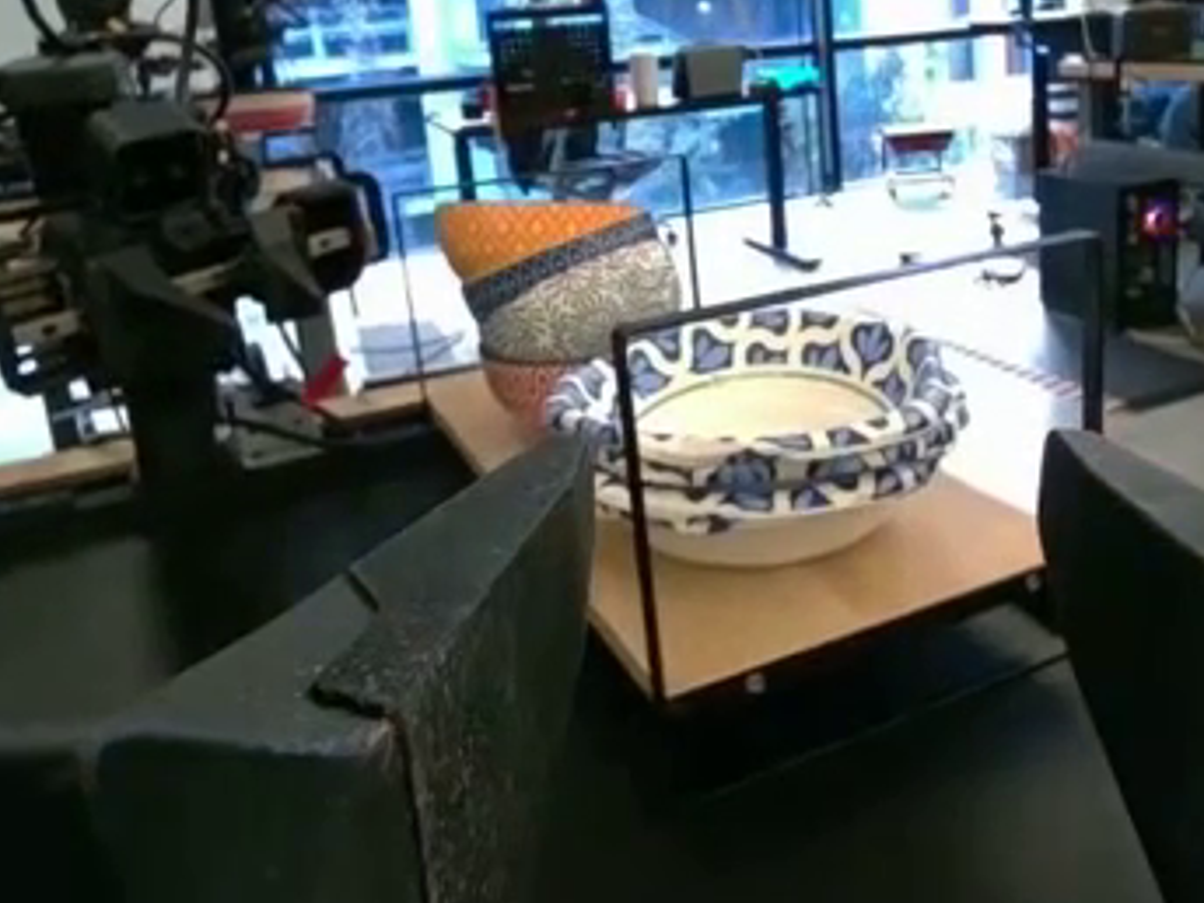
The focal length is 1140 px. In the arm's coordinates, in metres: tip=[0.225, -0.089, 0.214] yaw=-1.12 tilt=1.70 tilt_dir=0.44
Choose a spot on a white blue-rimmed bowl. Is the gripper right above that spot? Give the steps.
White blue-rimmed bowl: pixel (778, 390)
Where the gripper would land: below the image
Offset right in the image ≈ -0.001 m
Offset up in the image ≈ 0.411 m
Image right, in the arm's axes = (cos(yaw), sin(yaw)) = (cos(-1.12), sin(-1.12)) = (0.436, -0.900)
Image up, in the arm's axes = (-sin(yaw), cos(yaw)) = (0.900, 0.436)
Move = offset right * image right + offset up * image up = -0.001 * (0.436, -0.900) + 0.411 * (0.900, 0.436) = (0.369, 0.180) m
Target = tip + move = (0.225, -0.089) + (0.369, 0.180) = (0.594, 0.091) m
Distance to move = sqrt(0.369^2 + 0.180^2) = 0.411 m
Lined up (within 0.02 m)? 0.411 >= 0.02, so no
